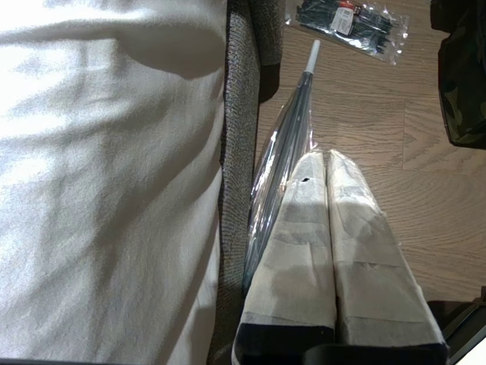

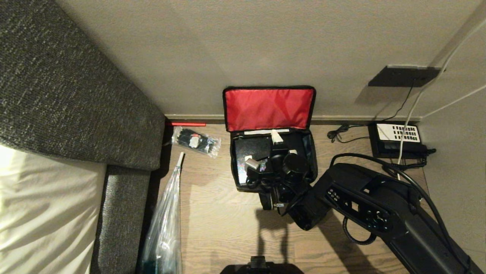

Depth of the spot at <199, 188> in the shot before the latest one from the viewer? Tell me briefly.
Looks like 27.5 cm.

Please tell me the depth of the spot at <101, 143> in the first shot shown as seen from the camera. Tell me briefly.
Looks like 18.1 cm.

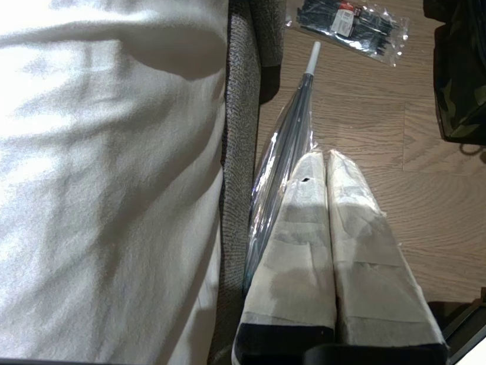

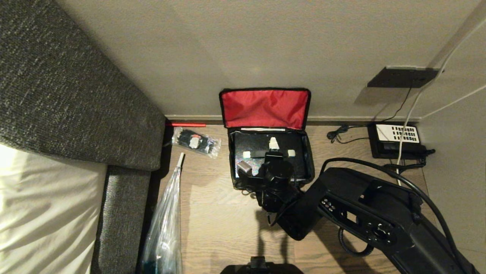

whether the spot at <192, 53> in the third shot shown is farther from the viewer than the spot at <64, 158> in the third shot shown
yes

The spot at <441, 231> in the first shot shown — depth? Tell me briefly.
Close to 61.8 cm.

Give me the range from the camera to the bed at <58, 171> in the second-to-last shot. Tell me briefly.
About 16.6 cm.

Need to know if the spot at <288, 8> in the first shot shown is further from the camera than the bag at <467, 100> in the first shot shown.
yes

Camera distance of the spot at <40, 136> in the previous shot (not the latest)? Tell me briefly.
The spot at <40, 136> in the previous shot (not the latest) sits about 16.0 cm away.

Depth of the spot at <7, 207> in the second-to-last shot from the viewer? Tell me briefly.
Close to 15.2 cm.

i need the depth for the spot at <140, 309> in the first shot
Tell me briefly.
Its depth is about 21.5 cm.

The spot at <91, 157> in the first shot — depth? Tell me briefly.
I'd estimate 17.8 cm.

